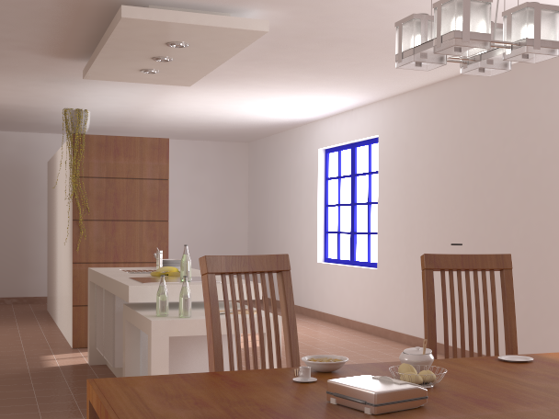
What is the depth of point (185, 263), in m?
5.10
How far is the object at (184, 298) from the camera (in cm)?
451.8
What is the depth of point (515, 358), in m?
2.55
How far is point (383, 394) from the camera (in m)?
1.88
